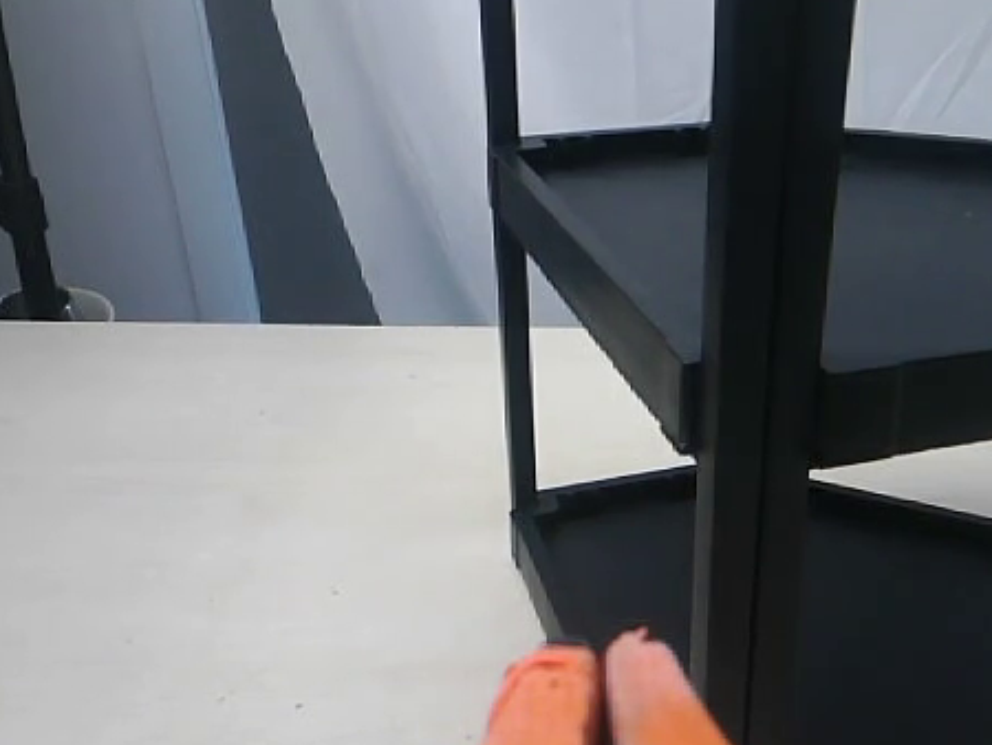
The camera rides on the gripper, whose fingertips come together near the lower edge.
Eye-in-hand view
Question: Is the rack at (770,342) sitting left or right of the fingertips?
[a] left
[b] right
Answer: [b]

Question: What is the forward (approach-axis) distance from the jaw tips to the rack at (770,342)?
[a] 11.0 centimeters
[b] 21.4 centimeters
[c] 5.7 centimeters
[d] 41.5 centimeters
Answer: [a]

